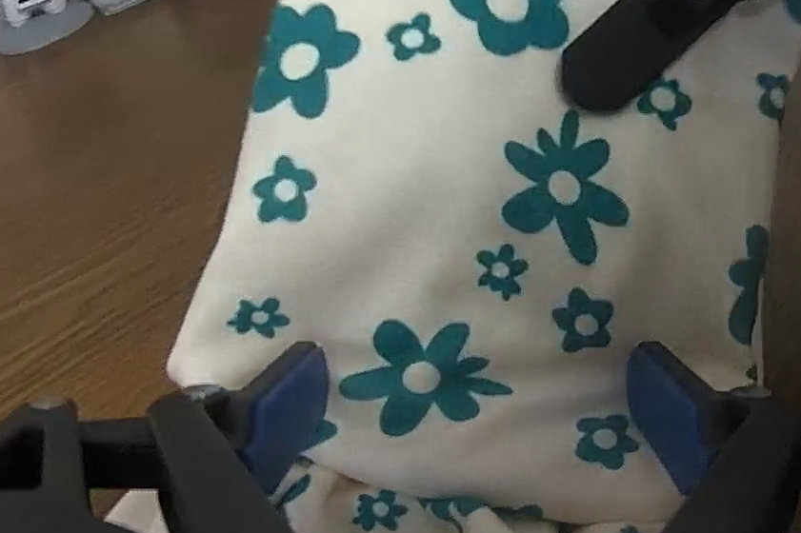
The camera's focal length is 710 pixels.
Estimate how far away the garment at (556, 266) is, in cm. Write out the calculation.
Physical size ≈ 13.1 cm
Endpoints: (226, 212), (758, 299)
Size in the image = √((758 − 226)² + (299 − 212)²) = 539 px
Distance from the camera = focal length × physical size / size in the image = 710 × 13.1 / 539 = 17.3 cm
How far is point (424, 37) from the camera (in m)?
0.160
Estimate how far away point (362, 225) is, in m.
0.157
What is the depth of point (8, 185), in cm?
28.6
